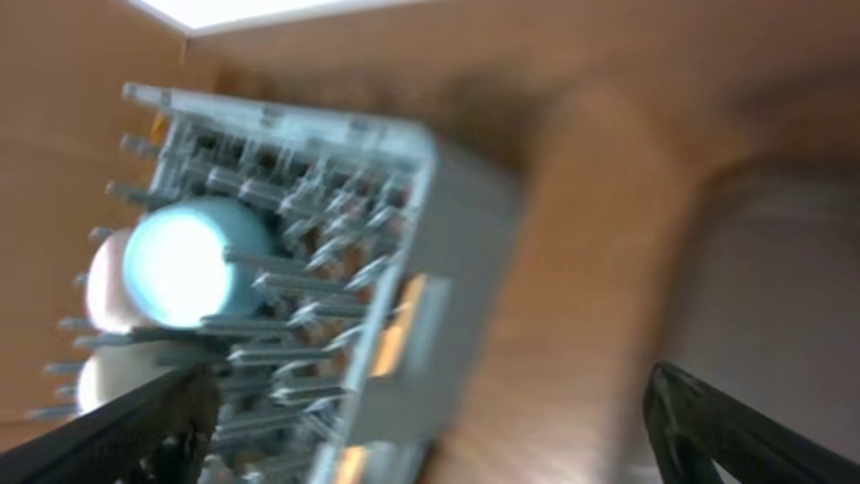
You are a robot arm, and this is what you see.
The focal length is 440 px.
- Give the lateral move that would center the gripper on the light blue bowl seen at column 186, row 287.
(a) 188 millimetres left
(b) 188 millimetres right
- (a)
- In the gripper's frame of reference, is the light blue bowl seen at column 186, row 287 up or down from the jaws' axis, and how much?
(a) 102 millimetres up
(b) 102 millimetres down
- (b)
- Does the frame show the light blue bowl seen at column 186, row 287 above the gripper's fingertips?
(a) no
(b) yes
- (b)
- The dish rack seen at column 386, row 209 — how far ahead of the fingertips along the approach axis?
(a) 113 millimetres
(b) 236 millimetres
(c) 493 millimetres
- (b)
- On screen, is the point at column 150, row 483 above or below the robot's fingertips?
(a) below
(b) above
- (a)
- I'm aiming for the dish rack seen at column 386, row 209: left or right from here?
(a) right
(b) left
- (b)
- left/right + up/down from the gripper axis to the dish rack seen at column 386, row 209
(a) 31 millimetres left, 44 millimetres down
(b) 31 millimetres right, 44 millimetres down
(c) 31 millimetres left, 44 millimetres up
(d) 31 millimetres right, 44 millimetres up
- (a)
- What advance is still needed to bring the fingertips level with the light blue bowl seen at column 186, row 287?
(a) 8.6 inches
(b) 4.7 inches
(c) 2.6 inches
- (a)
